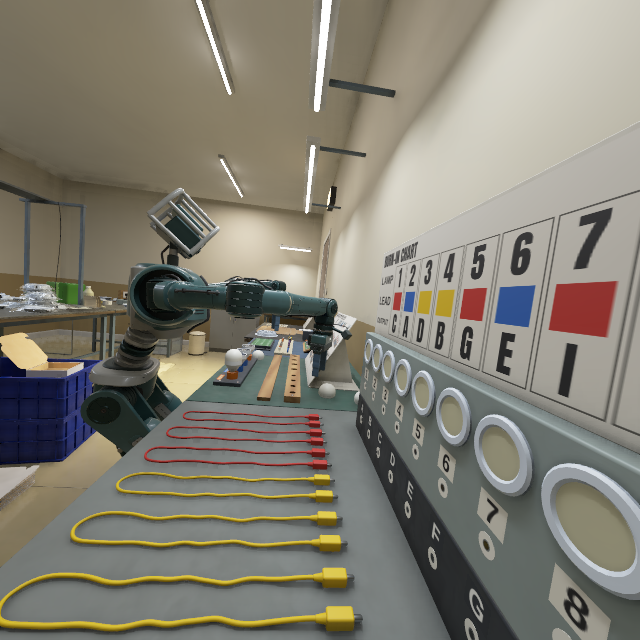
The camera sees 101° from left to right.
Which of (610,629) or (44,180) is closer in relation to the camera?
(610,629)

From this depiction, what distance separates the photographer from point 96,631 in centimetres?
23.6

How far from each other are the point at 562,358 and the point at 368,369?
17.11 inches

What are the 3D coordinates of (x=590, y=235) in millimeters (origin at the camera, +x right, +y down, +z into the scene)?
(190, -59, 183)

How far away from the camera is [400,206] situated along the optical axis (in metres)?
0.930

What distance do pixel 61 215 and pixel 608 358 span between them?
271.15 inches

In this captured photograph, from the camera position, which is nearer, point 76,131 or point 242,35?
point 242,35

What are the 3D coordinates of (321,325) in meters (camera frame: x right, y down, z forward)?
(0.005, 0.017, 0.824)

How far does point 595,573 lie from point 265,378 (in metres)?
0.889

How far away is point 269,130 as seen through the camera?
2657mm

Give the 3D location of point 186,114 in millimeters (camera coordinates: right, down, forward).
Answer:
(-1303, -2006, 2541)

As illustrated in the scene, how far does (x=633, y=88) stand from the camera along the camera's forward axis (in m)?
0.275

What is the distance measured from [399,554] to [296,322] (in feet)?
16.084

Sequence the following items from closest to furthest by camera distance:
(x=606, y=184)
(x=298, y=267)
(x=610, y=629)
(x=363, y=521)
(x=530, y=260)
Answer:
(x=610, y=629)
(x=606, y=184)
(x=530, y=260)
(x=363, y=521)
(x=298, y=267)

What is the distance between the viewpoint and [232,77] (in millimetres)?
2044

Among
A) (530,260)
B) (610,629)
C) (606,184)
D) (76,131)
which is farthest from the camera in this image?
(76,131)

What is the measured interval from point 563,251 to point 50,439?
239.7cm

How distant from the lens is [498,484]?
0.212 m

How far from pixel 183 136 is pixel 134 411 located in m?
3.292

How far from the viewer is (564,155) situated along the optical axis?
0.343 metres

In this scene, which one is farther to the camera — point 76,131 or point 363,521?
point 76,131

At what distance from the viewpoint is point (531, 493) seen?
0.188 m

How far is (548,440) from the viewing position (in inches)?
7.05
